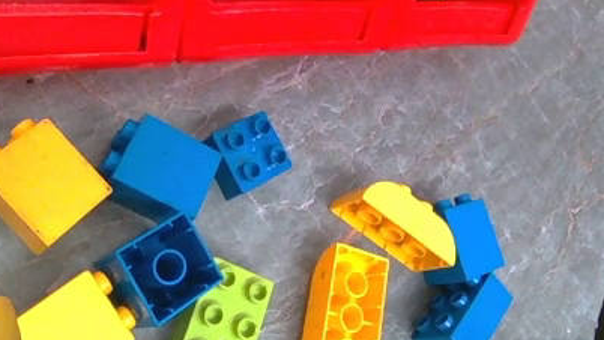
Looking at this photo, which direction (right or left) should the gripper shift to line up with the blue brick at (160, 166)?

Left

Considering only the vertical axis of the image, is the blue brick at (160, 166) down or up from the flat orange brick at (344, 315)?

Up

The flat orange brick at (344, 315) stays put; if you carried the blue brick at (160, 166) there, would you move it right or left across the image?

Right

